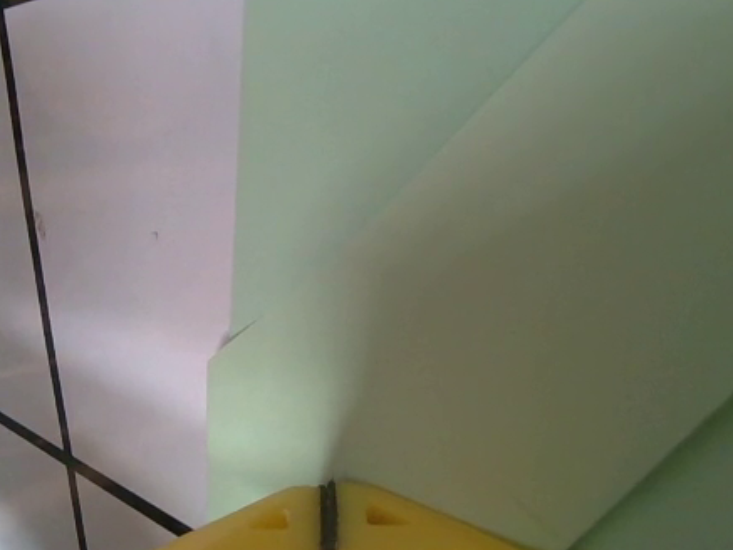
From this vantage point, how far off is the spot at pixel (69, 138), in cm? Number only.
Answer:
12
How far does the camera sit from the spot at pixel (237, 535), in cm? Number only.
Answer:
7
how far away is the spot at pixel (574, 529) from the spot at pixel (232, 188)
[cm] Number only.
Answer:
6
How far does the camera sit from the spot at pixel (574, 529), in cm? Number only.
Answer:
7
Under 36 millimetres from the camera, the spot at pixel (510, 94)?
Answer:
Nope.
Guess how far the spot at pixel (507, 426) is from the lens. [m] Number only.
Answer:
0.07
